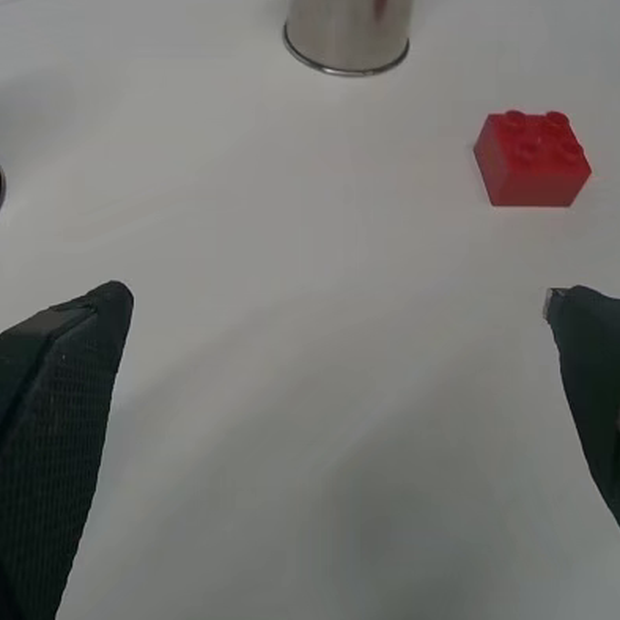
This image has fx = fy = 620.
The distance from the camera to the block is twenty-two centimetres.
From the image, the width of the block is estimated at four centimetres.
